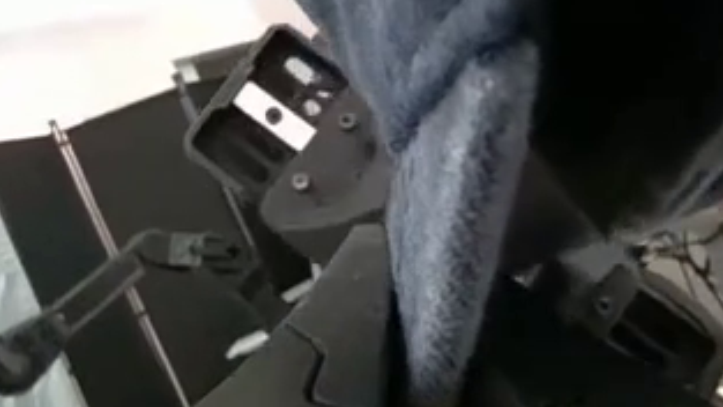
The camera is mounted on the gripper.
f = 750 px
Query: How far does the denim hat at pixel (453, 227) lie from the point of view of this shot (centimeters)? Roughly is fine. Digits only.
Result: 7
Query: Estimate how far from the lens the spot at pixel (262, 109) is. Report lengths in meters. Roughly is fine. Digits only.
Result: 0.24
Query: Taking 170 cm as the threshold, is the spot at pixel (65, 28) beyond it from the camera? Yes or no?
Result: yes
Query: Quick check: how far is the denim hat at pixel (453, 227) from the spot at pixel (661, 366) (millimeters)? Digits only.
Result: 198
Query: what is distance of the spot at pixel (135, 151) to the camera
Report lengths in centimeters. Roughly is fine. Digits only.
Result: 316
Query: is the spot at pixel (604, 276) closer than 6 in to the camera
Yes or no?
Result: no
